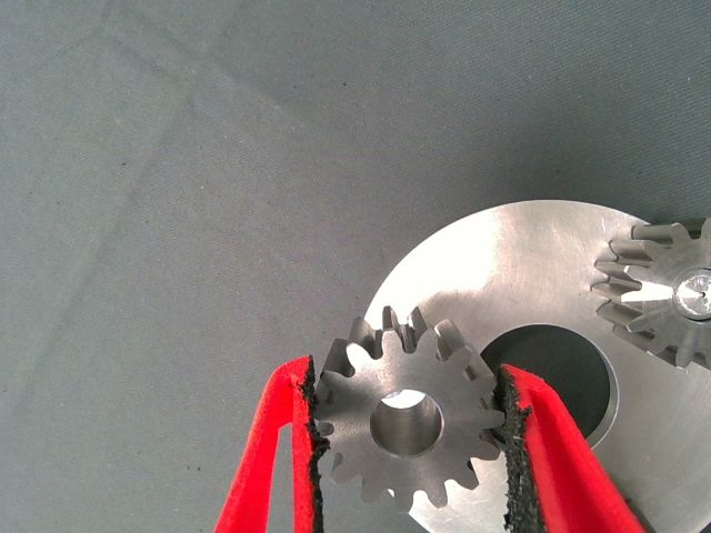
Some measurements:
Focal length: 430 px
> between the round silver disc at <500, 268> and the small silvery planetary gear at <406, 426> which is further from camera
round silver disc
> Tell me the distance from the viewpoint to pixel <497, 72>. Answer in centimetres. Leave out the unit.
15.2
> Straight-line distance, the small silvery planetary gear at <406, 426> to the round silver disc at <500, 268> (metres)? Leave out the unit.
0.075
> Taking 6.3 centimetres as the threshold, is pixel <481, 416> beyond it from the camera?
yep
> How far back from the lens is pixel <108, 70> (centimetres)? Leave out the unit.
17.8
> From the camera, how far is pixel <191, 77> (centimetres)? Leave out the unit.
17.1
